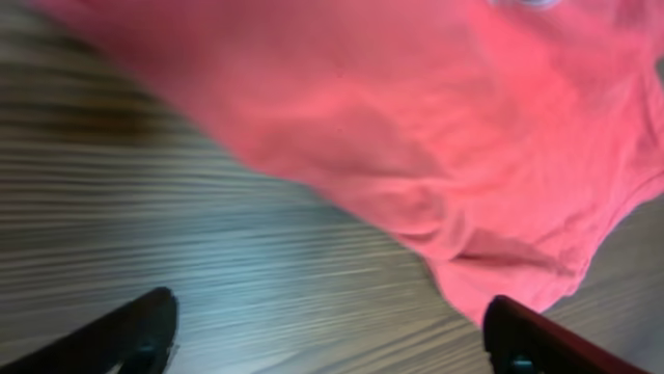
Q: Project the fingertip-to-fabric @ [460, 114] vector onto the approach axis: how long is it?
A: Roughly 4.0 in.
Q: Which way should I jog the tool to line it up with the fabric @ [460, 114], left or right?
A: Right.
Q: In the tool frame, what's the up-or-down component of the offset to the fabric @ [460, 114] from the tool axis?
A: Up by 1.2 in.
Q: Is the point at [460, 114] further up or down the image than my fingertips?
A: Up.
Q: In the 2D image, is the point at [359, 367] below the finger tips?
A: Yes.
